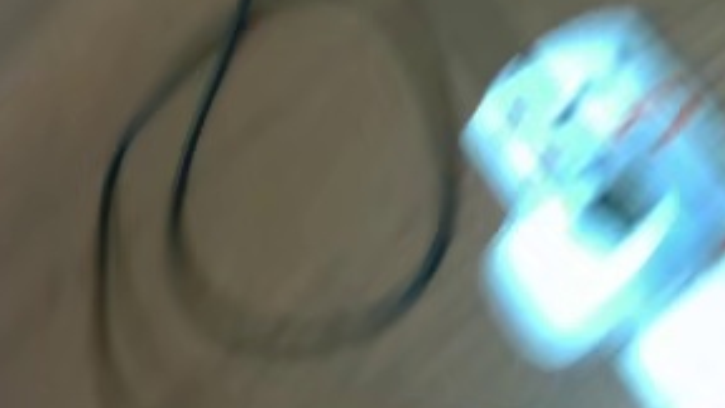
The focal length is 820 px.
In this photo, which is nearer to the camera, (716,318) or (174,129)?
(716,318)

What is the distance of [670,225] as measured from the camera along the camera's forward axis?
22.6cm

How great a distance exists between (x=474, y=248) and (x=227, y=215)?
133 mm

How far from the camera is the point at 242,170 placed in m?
0.401

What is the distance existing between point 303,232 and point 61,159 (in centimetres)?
17.6

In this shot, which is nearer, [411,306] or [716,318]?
[716,318]

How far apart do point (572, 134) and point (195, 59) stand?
22.6 cm

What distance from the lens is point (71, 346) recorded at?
443 mm

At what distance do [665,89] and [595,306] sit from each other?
101mm

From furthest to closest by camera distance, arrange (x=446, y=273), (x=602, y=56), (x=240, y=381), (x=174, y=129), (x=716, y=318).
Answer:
(x=174, y=129), (x=240, y=381), (x=446, y=273), (x=602, y=56), (x=716, y=318)

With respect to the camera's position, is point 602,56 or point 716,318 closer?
point 716,318

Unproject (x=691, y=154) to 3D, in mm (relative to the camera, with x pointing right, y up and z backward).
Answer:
(110, 16, -260)

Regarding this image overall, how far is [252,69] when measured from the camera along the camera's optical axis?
0.412 metres

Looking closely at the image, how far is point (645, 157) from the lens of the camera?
24.8cm

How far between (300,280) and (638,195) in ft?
0.576

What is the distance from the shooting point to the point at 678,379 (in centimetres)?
24.0

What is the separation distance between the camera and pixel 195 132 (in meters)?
0.425

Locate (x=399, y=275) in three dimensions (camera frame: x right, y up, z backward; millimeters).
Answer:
(17, -29, -339)

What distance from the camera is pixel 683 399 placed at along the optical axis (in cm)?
23.9

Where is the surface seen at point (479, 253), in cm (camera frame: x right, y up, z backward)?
(4.7, -1.9, -32.0)

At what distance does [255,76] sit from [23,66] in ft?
0.594

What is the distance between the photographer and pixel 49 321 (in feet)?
1.498

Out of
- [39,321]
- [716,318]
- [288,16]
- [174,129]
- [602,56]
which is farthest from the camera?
[39,321]
